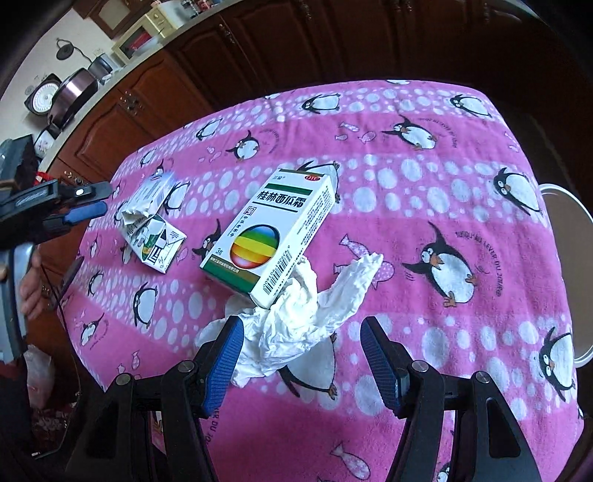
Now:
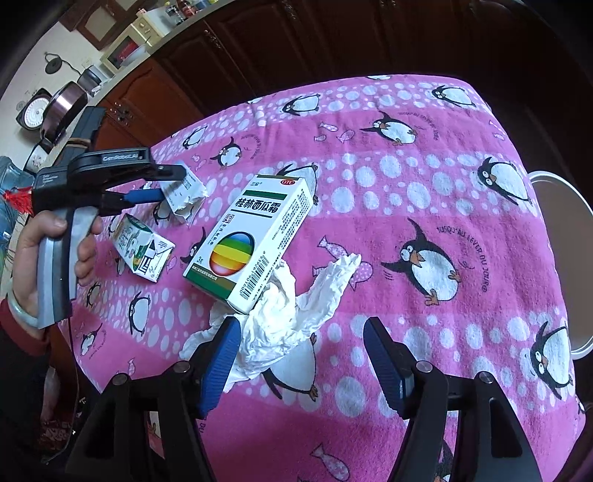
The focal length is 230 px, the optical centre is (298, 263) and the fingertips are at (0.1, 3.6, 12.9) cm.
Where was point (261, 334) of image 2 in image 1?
[283, 329]
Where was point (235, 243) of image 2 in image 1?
[258, 236]
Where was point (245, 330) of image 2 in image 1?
[266, 324]
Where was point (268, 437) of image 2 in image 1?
[283, 436]
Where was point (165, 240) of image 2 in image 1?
[177, 230]
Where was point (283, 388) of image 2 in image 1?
[300, 385]
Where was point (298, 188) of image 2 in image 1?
[323, 184]
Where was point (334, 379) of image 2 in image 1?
[354, 377]
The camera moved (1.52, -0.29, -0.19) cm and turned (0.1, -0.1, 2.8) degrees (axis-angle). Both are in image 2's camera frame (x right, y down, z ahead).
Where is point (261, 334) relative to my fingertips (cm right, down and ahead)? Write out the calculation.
Match in image 1: (283, 329)
Lens distortion: small
With the camera's turn undone = (283, 329) rotated by (-0.1, 0.1, -2.8) degrees = (287, 330)
Parallax in x = 287 − 261 = 26 px
Pixels from centre = 287 − 298 = -11 px
Depth = (focal length × move right − pixels from centre × move ahead) / parallax = (230 × 1.52 − (-11) × (-0.19)) / 26 = (349.6 − 2.09) / 26 = 347.51 / 26 = 13.4 cm
Right of the camera ≈ -2.3 cm
Down from the camera ≈ 4.3 cm
Offset = (right, down, depth) − fingertips = (-2.3, 4.3, 13.4) − (0.1, 3.6, 12.9) = (-2.4, 0.7, 0.5) cm
Between the fingers? maybe
